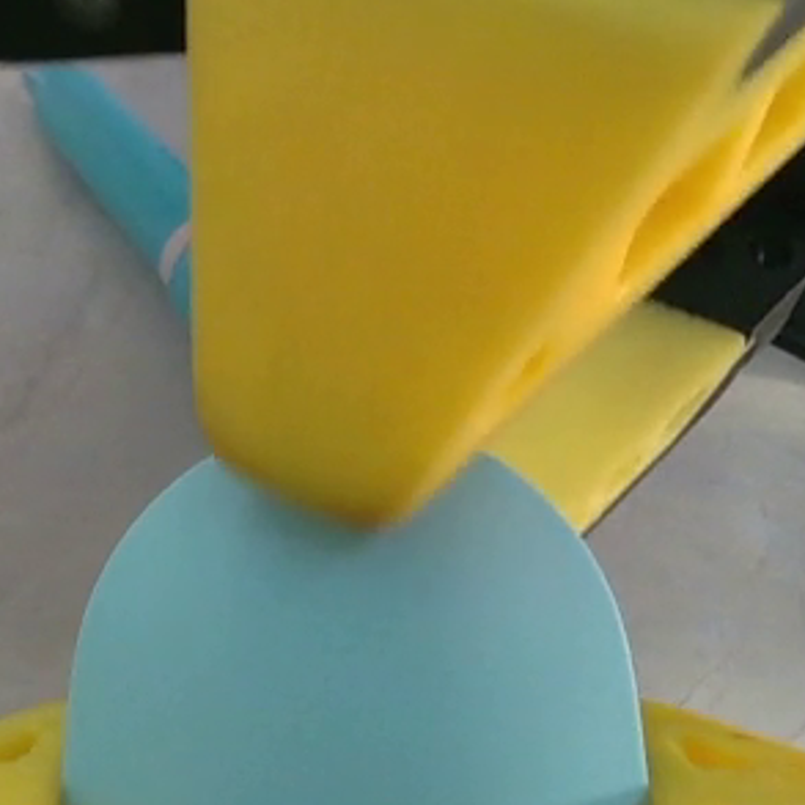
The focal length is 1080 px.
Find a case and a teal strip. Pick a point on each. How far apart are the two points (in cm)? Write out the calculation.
Case: pixel (353, 715), depth: about 6.5 cm
Teal strip: pixel (105, 166), depth: about 41.0 cm
Difference across the image: about 13.4 cm
Depth difference = 41.0 - 6.5 = 34.5 cm
Distance = sqrt(difference across the image^2 + depth difference^2) = sqrt(13.4^2 + 34.5^2) = 37.0 cm
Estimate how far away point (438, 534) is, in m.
0.071
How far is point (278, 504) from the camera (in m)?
0.073
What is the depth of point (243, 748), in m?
0.065
